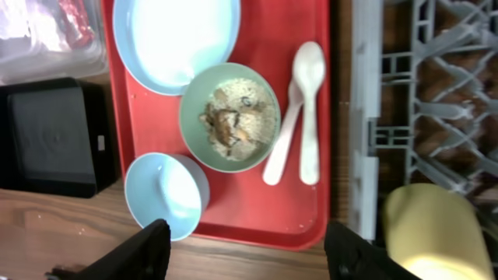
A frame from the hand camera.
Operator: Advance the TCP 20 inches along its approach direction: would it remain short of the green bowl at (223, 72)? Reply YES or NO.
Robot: NO
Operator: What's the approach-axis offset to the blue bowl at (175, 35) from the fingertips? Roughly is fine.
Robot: 11 inches
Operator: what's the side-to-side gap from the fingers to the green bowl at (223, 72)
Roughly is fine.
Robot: Left: 1 inch
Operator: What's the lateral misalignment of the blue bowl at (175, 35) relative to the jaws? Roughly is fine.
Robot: Left: 4 inches
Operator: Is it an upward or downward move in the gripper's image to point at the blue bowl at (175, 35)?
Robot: Up
